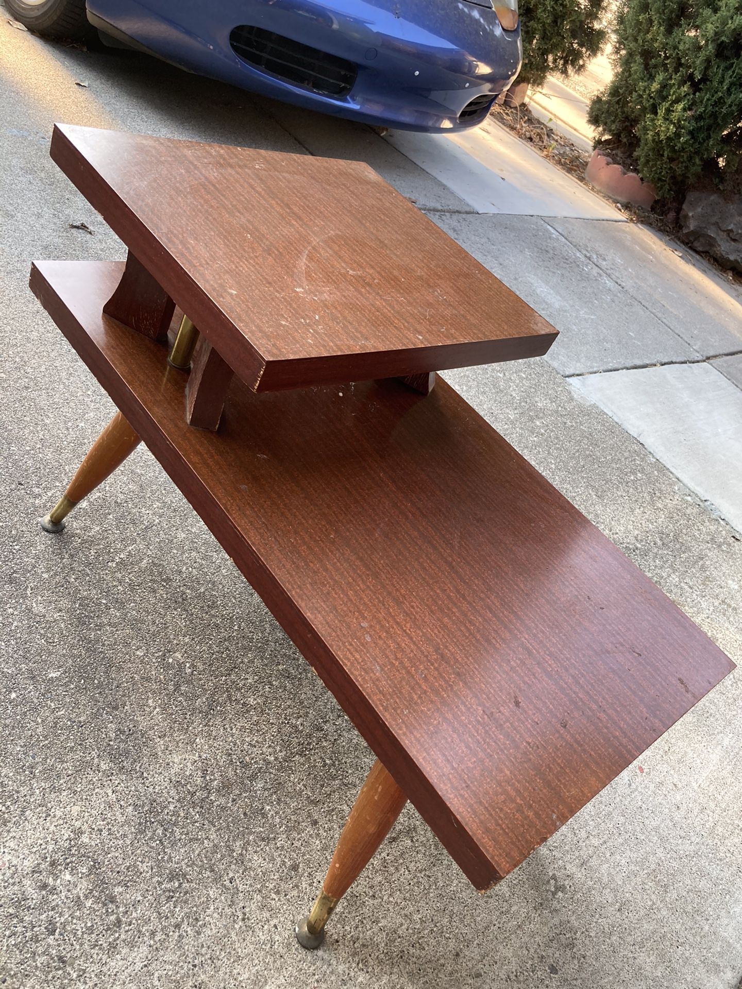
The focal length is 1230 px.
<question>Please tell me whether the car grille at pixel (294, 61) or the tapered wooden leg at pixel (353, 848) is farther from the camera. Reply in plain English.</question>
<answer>The car grille is further.</answer>
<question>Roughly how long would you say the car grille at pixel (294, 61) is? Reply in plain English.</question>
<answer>I'd put the car grille at pixel (294, 61) at 0.36 metres.</answer>
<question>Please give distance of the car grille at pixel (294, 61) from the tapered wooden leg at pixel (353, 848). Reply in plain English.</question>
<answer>Just about 2.38 metres.</answer>
